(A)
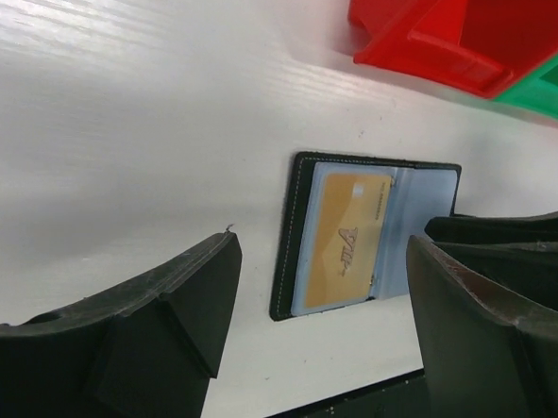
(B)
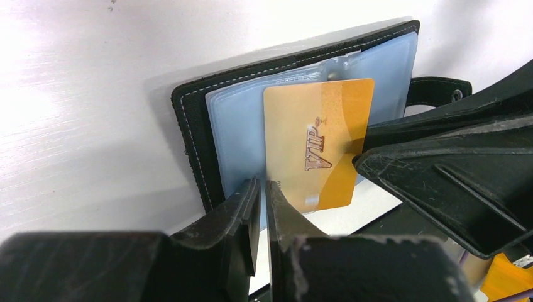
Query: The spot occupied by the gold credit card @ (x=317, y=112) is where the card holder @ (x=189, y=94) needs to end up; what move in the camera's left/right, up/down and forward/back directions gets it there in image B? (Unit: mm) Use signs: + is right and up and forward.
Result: (+57, -4, +25)
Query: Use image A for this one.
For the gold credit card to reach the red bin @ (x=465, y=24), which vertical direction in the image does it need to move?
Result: up
